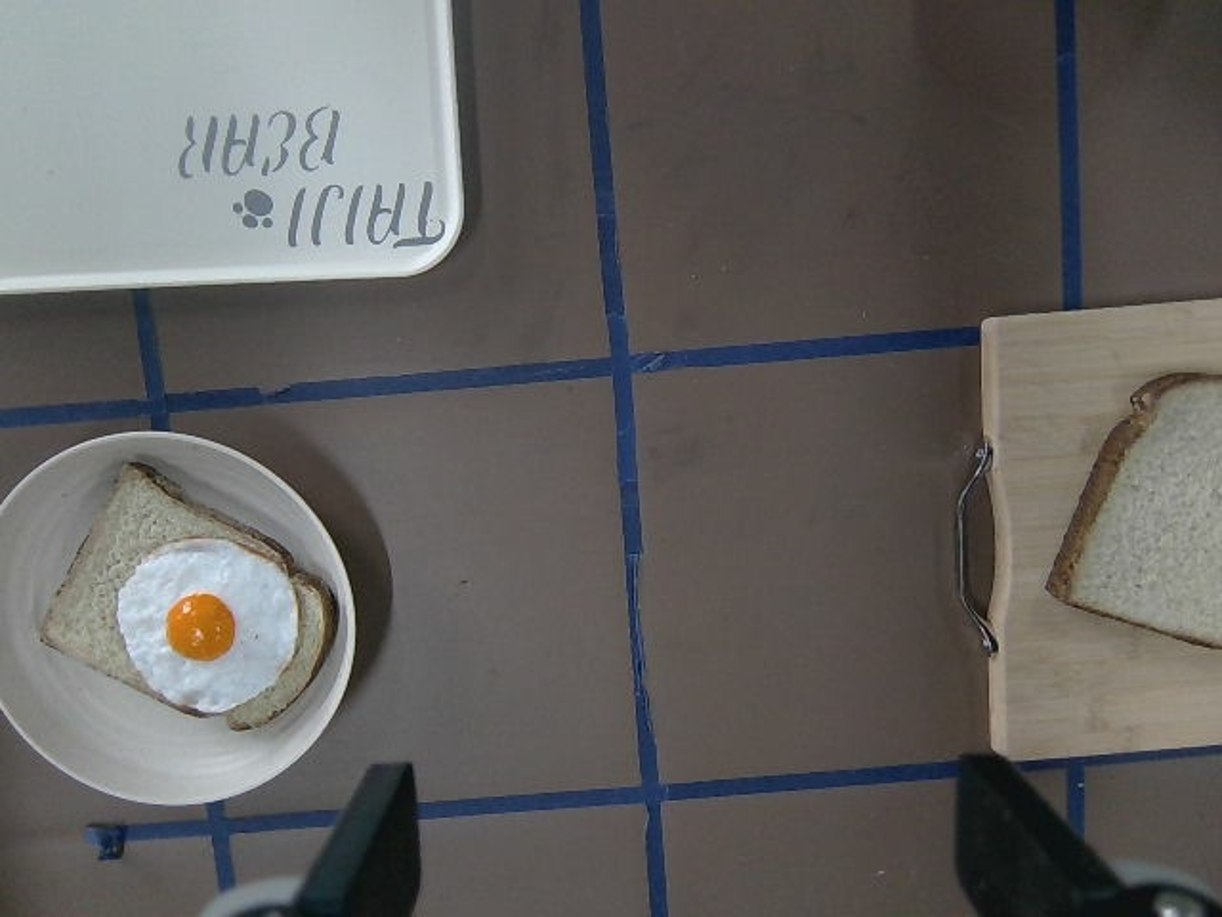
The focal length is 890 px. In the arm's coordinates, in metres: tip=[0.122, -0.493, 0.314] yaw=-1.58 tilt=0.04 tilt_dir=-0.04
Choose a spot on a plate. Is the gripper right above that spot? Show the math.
Plate: at (117, 740)
Where the gripper would land: (639, 527)
Offset right in the picture ≈ -0.282 m
Offset up in the picture ≈ -0.109 m
Picture right, in the arm's axes = (cos(yaw), sin(yaw)) = (cos(-1.58), sin(-1.58)) = (-0.009, -1.000)
Picture up, in the arm's axes = (-sin(yaw), cos(yaw)) = (1.000, -0.009)
Move = offset right · picture right + offset up · picture up = -0.282 · (-0.009, -1.000) + (-0.109) · (1.000, -0.009) = (-0.106, 0.283) m
Goal = tip + move = (0.122, -0.493) + (-0.106, 0.283) = (0.016, -0.210) m
Distance to move = √((-0.106)² + 0.283²) = 0.302 m
Lined up (within 0.02 m)? 0.302 ≥ 0.02, so no
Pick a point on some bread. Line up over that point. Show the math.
Bread: at (1138, 562)
Where the gripper would land: (639, 527)
Offset right in the picture ≈ 0.253 m
Offset up in the picture ≈ -0.020 m
Picture right, in the arm's axes = (cos(yaw), sin(yaw)) = (cos(-1.58), sin(-1.58)) = (-0.009, -1.000)
Picture up, in the arm's axes = (-sin(yaw), cos(yaw)) = (1.000, -0.009)
Move = offset right · picture right + offset up · picture up = 0.253 · (-0.009, -1.000) + (-0.020) · (1.000, -0.009) = (-0.022, -0.253) m
Goal = tip + move = (0.122, -0.493) + (-0.022, -0.253) = (0.100, -0.746) m
Distance to move = √((-0.022)² + (-0.253)²) = 0.254 m
Lined up already (within 0.02 m)? 0.254 ≥ 0.02, so no
